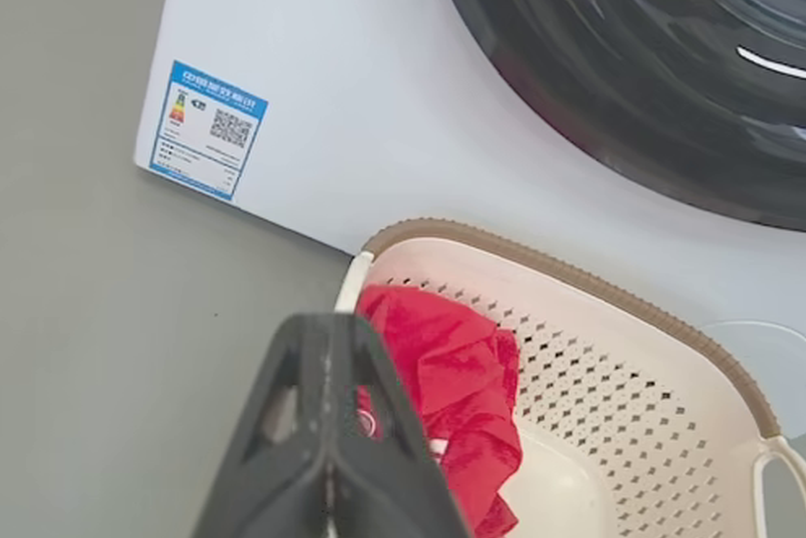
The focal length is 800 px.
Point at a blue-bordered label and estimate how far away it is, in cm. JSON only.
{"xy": [210, 117], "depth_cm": 57.5}
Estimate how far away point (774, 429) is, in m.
0.509
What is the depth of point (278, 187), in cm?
61.3
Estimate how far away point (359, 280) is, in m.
0.463
